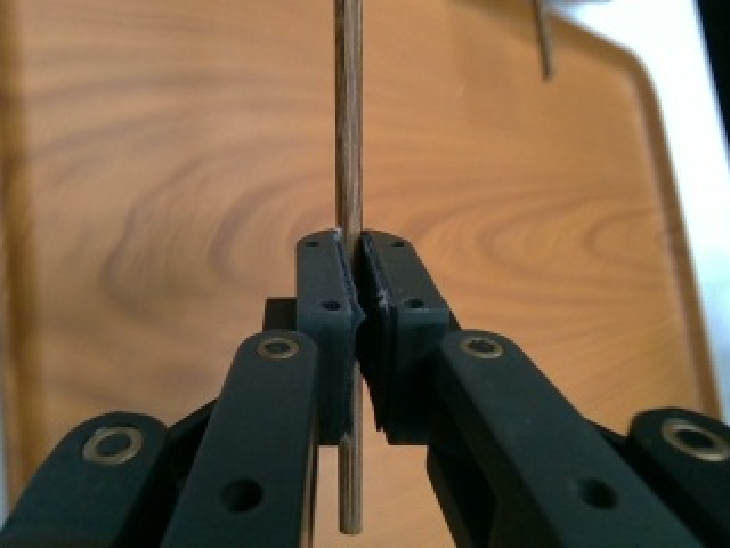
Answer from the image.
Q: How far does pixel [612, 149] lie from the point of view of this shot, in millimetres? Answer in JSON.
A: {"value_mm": 316}
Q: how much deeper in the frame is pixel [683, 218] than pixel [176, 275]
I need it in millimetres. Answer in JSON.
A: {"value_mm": 226}
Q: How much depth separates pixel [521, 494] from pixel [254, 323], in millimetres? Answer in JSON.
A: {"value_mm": 88}
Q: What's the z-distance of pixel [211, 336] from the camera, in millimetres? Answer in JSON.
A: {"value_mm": 131}
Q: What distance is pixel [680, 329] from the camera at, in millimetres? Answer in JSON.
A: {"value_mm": 343}
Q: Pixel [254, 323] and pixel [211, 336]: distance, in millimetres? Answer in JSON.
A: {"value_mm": 14}
